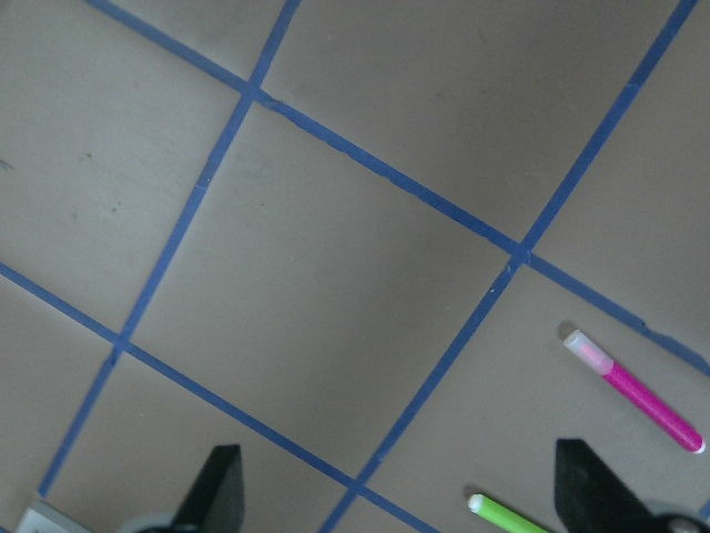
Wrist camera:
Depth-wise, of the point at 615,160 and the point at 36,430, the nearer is the point at 615,160.
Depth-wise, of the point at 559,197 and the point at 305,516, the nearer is the point at 559,197.
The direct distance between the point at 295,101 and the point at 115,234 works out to 185mm.
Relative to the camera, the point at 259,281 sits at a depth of 417mm.
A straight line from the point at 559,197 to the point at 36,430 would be 496mm long.
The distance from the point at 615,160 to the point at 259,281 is 281mm.
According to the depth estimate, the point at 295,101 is 386mm from the camera.
